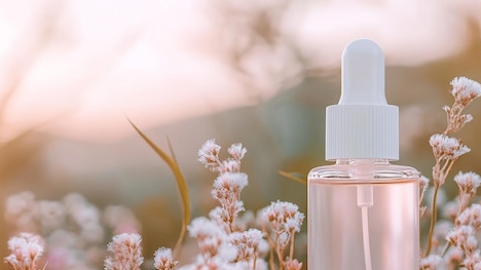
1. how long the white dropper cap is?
From one end to the other, the white dropper cap is roughly 40 millimeters.
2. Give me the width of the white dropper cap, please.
The width of the white dropper cap is 24 millimeters.
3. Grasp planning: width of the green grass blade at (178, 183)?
In reality, the green grass blade at (178, 183) is 3 millimeters wide.
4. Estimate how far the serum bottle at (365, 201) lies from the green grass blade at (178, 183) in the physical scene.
Between the green grass blade at (178, 183) and the serum bottle at (365, 201), the distance is 68 millimeters.
